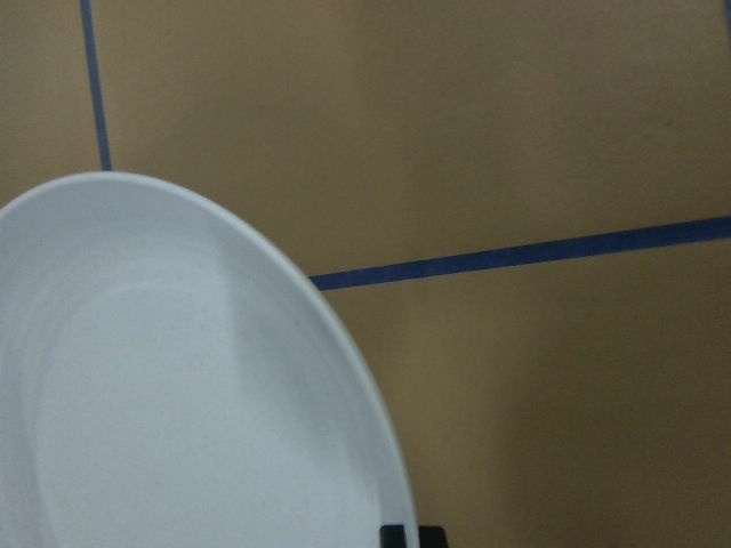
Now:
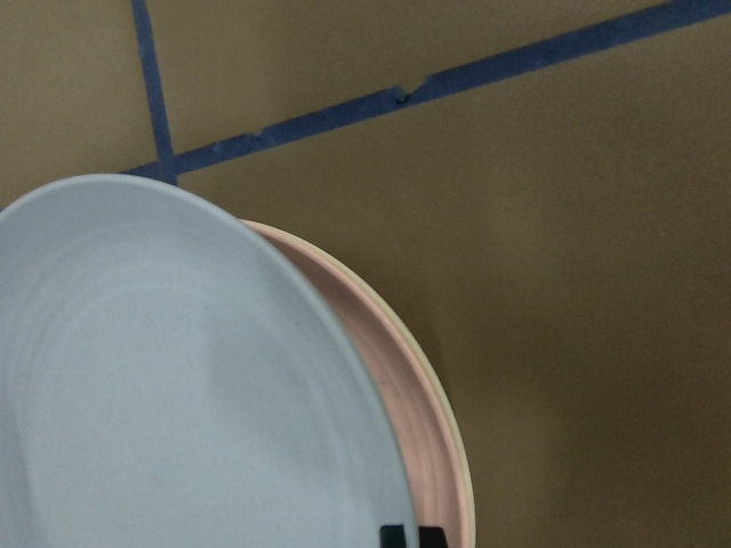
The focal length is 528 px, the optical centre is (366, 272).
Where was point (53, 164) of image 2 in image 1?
hidden
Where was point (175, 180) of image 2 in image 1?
hidden
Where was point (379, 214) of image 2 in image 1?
hidden
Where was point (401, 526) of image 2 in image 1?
on the gripper
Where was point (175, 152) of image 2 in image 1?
hidden
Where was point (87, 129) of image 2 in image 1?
hidden
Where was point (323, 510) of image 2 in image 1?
out of view
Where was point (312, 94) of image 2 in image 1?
hidden
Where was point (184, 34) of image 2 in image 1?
hidden
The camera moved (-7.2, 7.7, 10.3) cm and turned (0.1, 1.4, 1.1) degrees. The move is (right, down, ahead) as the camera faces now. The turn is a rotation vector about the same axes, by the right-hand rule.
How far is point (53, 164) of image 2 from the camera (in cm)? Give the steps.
In image 1: hidden, so can't triangulate
Estimated depth: about 29.6 cm
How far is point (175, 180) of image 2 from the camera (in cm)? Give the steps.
In image 1: hidden, so can't triangulate
Estimated depth: about 26.5 cm
